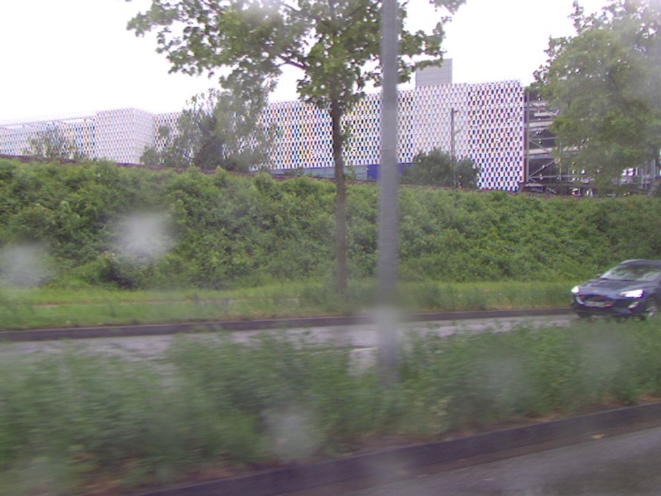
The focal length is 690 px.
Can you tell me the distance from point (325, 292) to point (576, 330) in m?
8.82

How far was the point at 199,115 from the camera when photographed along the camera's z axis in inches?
2816

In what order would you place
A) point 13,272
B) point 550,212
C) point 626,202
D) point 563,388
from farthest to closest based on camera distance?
point 626,202
point 550,212
point 13,272
point 563,388

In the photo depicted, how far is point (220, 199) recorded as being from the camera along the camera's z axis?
109ft

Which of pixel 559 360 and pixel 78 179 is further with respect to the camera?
pixel 78 179

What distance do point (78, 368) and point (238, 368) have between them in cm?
119

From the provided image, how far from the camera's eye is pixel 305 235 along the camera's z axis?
34.2 m

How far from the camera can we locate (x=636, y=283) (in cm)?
1776

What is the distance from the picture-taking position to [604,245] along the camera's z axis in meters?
47.9

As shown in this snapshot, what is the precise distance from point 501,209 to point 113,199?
25.4m

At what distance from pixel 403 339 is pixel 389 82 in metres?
2.29

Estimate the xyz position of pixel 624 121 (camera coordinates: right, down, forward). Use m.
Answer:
(9.07, -3.82, 23.35)

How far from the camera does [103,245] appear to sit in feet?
90.2

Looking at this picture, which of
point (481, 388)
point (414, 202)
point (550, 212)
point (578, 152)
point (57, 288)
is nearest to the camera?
point (481, 388)

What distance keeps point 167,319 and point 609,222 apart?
4630 centimetres

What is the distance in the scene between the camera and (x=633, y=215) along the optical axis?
55.1 meters

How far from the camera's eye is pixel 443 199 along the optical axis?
44395mm

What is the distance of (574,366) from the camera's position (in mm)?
6431

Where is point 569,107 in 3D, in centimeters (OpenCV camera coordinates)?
(790, -455, 2478)

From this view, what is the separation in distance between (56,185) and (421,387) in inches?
1057

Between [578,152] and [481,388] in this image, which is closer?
[481,388]

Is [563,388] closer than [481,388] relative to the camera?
No

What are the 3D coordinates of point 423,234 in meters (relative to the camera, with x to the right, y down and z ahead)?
(4.76, -0.66, 37.74)
